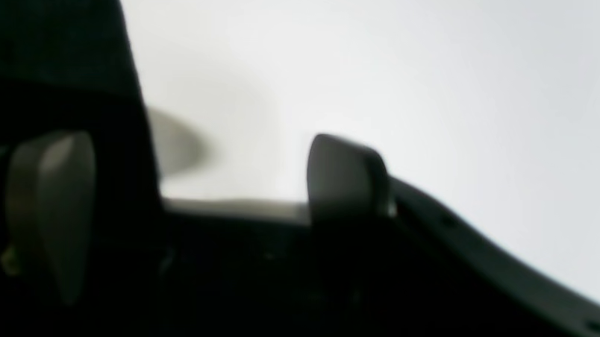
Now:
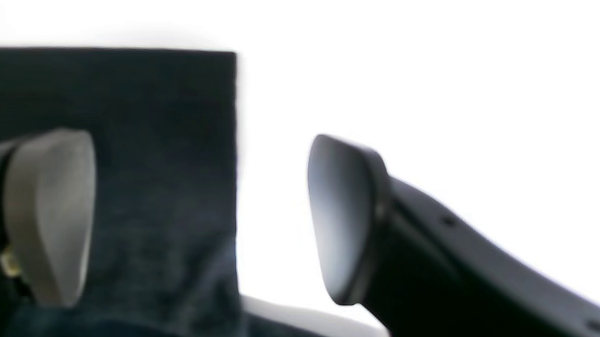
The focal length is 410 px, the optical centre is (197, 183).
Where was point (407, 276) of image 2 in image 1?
on the gripper
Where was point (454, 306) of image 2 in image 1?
on the gripper
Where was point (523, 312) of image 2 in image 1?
on the gripper
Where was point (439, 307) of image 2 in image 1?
on the gripper
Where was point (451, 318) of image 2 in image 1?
on the gripper
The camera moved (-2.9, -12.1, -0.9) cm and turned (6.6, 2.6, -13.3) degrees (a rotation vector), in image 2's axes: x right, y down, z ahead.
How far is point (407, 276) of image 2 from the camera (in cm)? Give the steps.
Same point in image 1: it moves with the camera, so can't triangulate
Depth ≈ 7.0 cm
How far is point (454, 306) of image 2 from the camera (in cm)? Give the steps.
Same point in image 1: it moves with the camera, so can't triangulate
Depth ≈ 6.2 cm
